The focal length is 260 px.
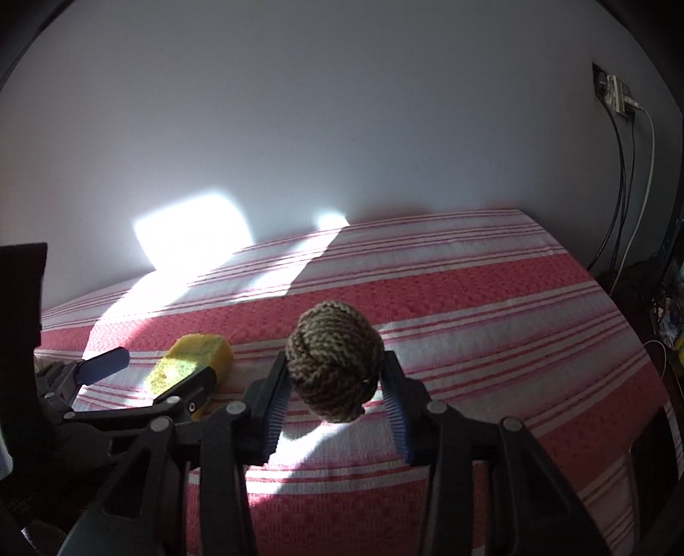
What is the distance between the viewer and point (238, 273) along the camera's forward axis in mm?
279

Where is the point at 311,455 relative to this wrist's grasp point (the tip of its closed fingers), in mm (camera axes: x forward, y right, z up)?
(1, -14, -57)

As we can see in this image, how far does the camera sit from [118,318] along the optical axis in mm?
261

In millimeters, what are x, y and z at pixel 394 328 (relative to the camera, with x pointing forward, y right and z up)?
(191, 45, -26)

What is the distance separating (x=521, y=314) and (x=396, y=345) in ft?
0.36

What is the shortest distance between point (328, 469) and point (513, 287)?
0.689 feet

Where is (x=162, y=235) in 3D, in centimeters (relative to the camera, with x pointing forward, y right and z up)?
(33.4, -26.4, 8.8)

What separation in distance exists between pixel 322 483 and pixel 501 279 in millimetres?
220

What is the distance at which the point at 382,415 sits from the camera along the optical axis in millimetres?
143

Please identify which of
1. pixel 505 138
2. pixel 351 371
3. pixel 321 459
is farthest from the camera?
pixel 505 138

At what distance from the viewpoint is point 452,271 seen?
0.23 m

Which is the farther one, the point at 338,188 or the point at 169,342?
the point at 338,188

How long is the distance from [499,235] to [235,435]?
31.6 cm

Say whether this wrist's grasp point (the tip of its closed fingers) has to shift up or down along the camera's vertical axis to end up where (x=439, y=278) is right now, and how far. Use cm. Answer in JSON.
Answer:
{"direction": "up", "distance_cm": 4.9}

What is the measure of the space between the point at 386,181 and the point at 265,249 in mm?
177

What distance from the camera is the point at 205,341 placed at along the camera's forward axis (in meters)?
0.17

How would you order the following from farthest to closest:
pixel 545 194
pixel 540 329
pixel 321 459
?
pixel 545 194 → pixel 540 329 → pixel 321 459

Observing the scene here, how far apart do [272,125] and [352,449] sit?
321 mm

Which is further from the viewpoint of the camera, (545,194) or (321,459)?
(545,194)

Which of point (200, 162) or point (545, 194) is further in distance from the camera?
point (545, 194)

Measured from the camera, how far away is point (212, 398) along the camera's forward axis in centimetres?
16.4

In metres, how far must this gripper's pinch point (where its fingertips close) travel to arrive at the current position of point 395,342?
0.07

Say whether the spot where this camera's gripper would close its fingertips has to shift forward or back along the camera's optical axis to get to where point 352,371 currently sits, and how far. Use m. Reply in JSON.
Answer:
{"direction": "back", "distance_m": 0.030}

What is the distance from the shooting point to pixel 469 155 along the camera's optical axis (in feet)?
0.94

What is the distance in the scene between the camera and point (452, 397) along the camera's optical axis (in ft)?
0.46

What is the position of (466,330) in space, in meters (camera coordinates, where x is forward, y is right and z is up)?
(0.177, 0.099, -0.028)

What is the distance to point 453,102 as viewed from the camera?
0.24m
